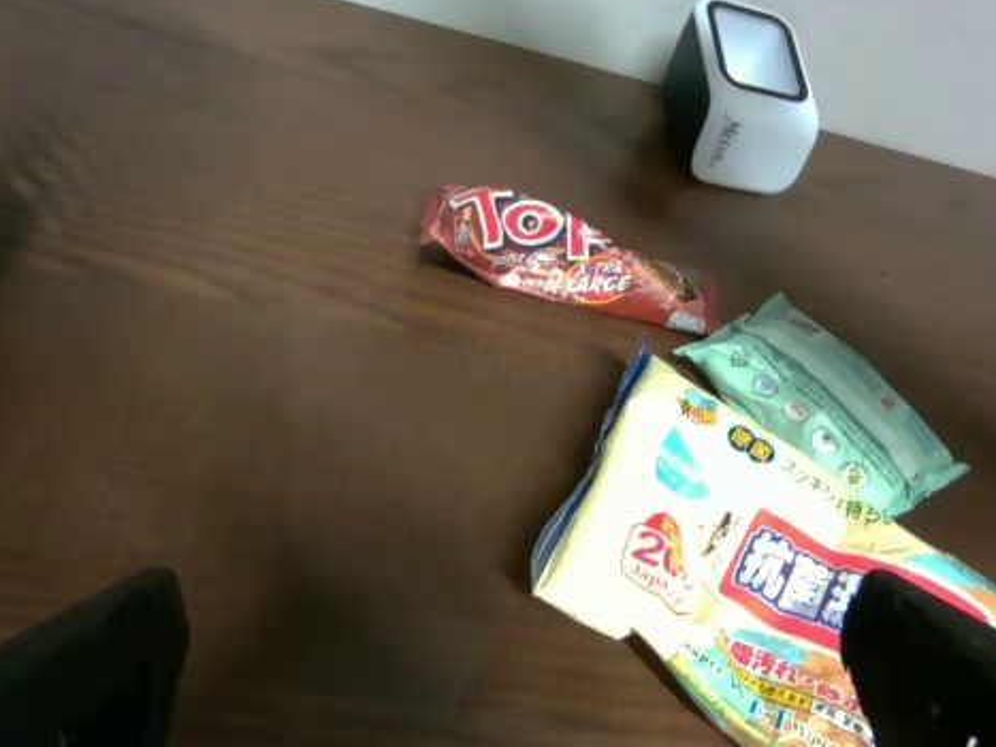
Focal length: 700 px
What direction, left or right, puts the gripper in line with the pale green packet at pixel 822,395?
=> Looks like right.
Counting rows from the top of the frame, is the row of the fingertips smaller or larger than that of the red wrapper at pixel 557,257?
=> The row number is larger for the fingertips.
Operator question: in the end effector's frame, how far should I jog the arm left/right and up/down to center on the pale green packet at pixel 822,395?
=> Move 14.4 cm right and 8.1 cm down.
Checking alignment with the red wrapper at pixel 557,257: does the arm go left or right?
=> My answer: right.
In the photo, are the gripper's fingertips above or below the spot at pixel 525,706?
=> In the photo, the gripper's fingertips are above the spot at pixel 525,706.
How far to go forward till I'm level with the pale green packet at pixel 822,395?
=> The pale green packet at pixel 822,395: 21.0 cm.
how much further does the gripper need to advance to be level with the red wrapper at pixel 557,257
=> That'd be 25.3 cm.
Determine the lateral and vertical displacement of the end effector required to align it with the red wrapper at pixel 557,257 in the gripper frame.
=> The gripper should go 2.3 cm right and 2.9 cm down.
